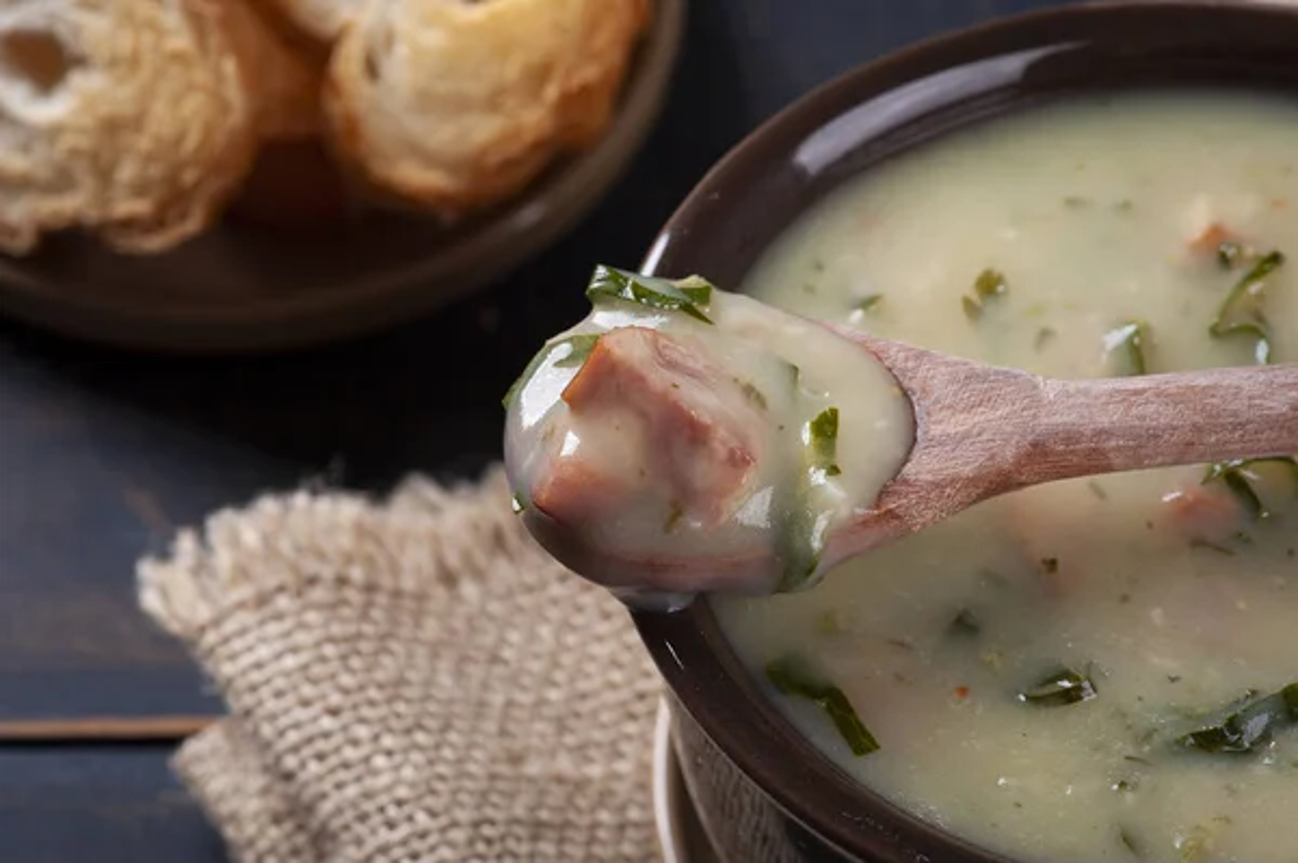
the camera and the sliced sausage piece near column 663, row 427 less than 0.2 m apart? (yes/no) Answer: No
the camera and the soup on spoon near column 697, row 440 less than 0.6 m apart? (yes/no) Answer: Yes
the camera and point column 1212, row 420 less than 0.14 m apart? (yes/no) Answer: No
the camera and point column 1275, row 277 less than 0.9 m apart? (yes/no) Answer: Yes
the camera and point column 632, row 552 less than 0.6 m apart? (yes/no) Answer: Yes
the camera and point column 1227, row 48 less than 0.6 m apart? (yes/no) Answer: Yes
